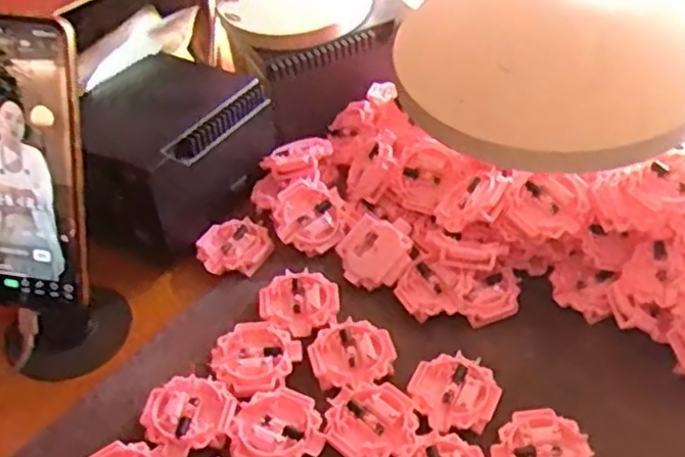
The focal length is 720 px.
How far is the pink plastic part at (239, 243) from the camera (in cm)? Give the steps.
Opposite edges: (195, 246), (274, 246)
Actual size ~ 5.7 cm
Size in the image = 274 - 195 = 79 px
Depth = focal length * actual size / size in the image = 720 * 5.7 / 79 = 51.9 cm
